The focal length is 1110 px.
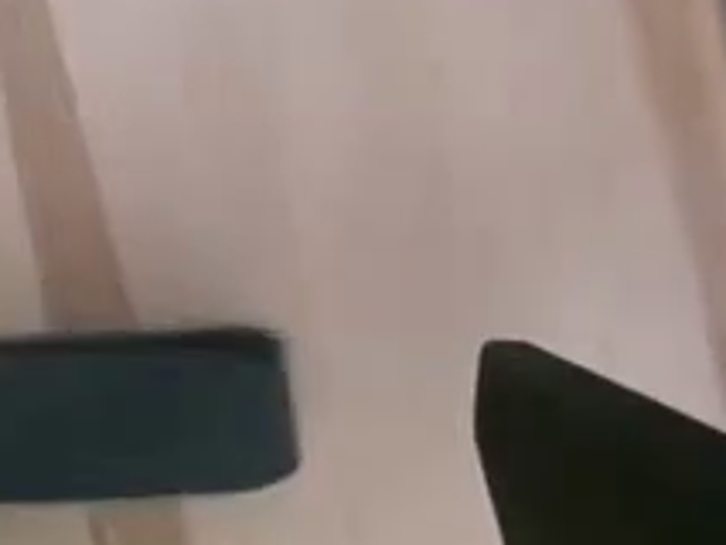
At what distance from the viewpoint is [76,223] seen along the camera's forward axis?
0.543 ft

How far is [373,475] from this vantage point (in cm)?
18.7

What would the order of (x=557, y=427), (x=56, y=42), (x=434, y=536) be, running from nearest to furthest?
1. (x=557, y=427)
2. (x=56, y=42)
3. (x=434, y=536)

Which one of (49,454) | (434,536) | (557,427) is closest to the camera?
(557,427)

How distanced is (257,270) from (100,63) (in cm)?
4.2

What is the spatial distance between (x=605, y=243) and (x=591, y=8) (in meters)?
0.043

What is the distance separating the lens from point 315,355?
0.183 meters

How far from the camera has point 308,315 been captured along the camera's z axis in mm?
183

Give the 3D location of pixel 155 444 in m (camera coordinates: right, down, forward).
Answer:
(-0.028, 0.023, 0.148)

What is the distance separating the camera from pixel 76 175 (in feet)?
0.544

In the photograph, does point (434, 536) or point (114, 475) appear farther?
point (434, 536)

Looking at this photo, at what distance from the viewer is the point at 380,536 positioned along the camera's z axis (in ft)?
0.612

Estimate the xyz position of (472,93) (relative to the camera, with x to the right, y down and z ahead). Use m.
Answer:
(0.018, -0.031, 0.198)

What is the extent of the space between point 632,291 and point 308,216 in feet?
0.208

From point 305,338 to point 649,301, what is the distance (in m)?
0.067

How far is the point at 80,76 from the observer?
16.7cm

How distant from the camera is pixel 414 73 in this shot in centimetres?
19.3

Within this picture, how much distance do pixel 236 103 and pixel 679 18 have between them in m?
0.090

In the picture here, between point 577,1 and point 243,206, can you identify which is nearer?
point 243,206

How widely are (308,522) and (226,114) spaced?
67 millimetres

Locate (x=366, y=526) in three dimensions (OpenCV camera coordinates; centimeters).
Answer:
(0.0, 4.1, 18.6)

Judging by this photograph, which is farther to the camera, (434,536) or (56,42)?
(434,536)

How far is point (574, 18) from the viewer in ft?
0.683
